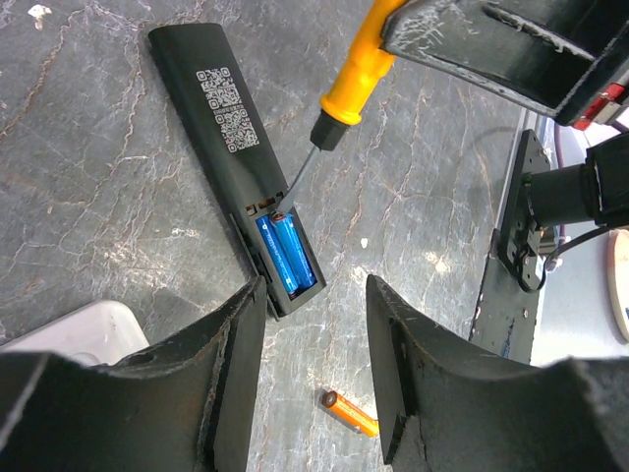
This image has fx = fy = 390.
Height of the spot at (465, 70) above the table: 11.3cm
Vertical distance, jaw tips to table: 6.1cm
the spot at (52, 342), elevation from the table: 1.9cm
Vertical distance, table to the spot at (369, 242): 0.0cm
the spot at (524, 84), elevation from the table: 12.3cm
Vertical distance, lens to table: 17.6cm
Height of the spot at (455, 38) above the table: 11.5cm
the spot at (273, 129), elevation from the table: 0.0cm
